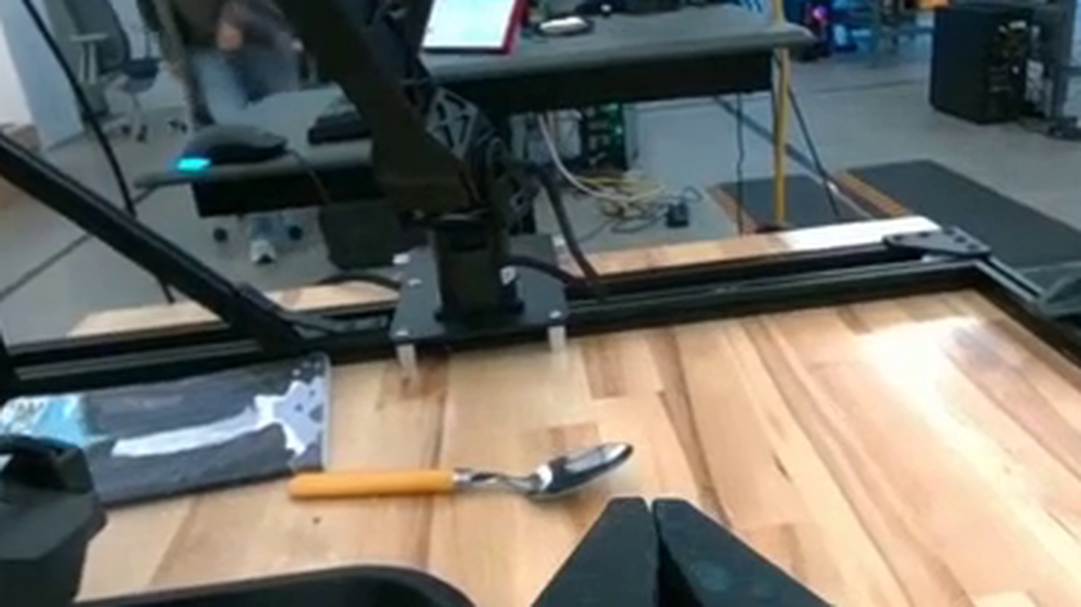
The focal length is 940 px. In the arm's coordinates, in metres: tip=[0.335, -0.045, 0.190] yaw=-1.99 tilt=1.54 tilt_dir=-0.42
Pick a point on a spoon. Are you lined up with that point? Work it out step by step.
Spoon: at (565, 472)
Where the gripper would land, going straight down: below the picture
Offset right in the picture ≈ -0.024 m
Offset up in the picture ≈ 0.335 m
Picture right, in the arm's axes = (cos(yaw), sin(yaw)) = (cos(-1.99), sin(-1.99)) = (-0.407, -0.913)
Picture up, in the arm's axes = (-sin(yaw), cos(yaw)) = (0.913, -0.407)
Move = offset right × picture right + offset up × picture up = -0.024 × (-0.407, -0.913) + 0.335 × (0.913, -0.407) = (0.316, -0.114) m
New position = tip + move = (0.335, -0.045) + (0.316, -0.114) = (0.651, -0.159) m
Distance to move = √(0.316² + (-0.114)²) = 0.336 m
Lined up (within 0.02 m)? 0.336 ≥ 0.02, so no
